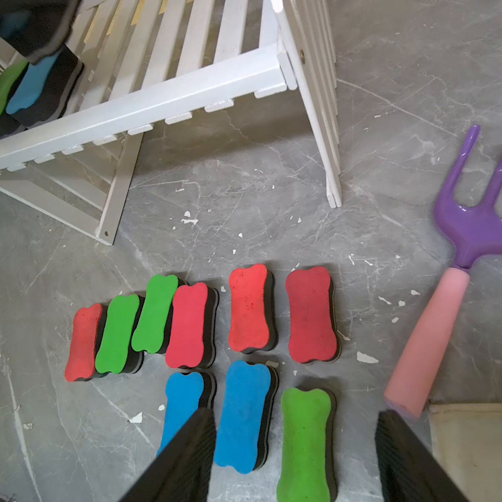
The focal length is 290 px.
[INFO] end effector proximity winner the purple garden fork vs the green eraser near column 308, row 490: The green eraser.
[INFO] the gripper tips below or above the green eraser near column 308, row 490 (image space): Above.
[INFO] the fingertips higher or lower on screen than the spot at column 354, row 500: Higher.
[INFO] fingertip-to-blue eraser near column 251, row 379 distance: 6 inches.
